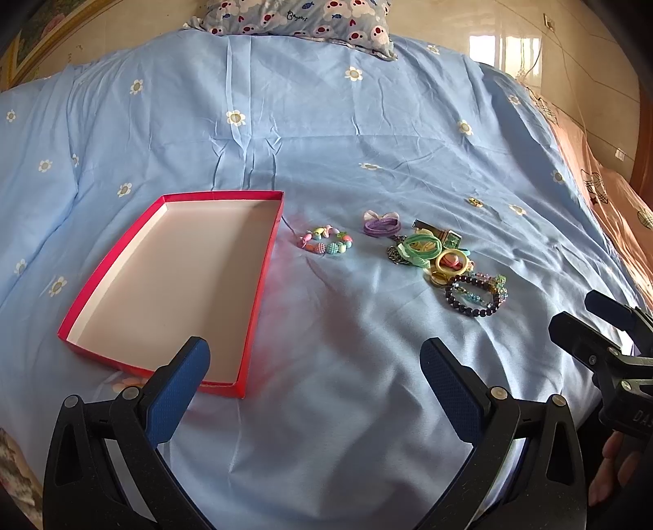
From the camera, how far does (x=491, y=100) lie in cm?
51.5

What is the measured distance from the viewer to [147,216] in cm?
31.6

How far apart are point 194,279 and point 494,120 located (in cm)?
86.0

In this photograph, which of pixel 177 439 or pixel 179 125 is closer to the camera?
pixel 177 439

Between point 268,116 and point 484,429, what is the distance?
631mm

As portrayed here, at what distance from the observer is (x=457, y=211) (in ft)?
1.157

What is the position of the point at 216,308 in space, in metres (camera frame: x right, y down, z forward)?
(-0.095, 0.039, 0.228)

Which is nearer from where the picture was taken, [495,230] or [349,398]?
[349,398]

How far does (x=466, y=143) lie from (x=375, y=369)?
0.634 meters

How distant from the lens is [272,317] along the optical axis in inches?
8.83

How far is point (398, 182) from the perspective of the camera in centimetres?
42.9

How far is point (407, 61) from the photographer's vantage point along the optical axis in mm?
484

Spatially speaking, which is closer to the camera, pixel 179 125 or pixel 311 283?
pixel 311 283

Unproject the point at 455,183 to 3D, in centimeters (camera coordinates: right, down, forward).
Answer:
(29.9, -18.2, 45.4)

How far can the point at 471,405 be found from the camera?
6.1cm

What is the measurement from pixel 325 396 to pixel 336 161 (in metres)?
0.464

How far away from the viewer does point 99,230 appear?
0.365 m
